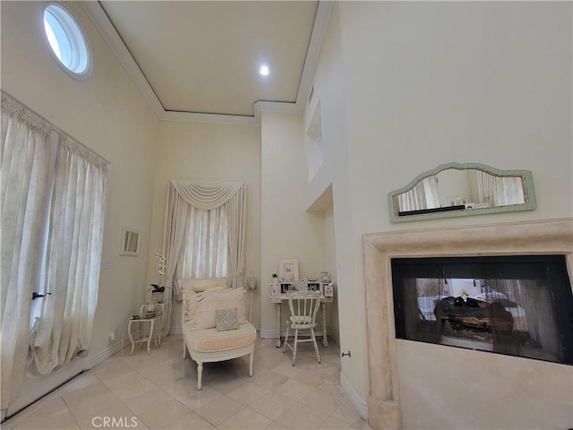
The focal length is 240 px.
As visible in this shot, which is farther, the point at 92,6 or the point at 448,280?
the point at 92,6

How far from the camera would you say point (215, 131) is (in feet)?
17.2

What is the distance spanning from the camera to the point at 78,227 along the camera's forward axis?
2697 millimetres

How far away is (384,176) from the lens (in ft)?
7.07

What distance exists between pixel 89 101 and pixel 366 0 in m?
3.46

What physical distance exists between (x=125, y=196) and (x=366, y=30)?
13.1 ft

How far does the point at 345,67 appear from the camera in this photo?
2559 millimetres

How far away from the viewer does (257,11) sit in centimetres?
309

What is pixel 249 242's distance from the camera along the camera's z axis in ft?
16.0

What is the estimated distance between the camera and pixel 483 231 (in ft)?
5.47

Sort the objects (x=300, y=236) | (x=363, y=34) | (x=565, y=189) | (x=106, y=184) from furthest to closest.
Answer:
1. (x=300, y=236)
2. (x=106, y=184)
3. (x=363, y=34)
4. (x=565, y=189)

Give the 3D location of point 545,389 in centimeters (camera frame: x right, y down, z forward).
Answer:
(163, 109, 151)

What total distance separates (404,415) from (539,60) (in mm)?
2738

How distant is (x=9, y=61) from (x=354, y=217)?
3286 millimetres

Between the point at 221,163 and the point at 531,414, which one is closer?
the point at 531,414

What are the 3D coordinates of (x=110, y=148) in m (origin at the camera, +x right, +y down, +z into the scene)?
(-2.51, -0.95, 3.42)

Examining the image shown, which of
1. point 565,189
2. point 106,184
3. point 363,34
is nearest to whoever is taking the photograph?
point 565,189

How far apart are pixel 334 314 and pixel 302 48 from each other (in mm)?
4295

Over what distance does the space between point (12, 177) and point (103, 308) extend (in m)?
2.00

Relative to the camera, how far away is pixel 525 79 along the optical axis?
1.65 meters

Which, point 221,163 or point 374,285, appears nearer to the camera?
point 374,285

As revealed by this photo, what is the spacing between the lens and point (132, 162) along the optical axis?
13.1 feet

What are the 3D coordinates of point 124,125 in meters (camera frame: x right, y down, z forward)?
(-2.56, -1.40, 3.78)
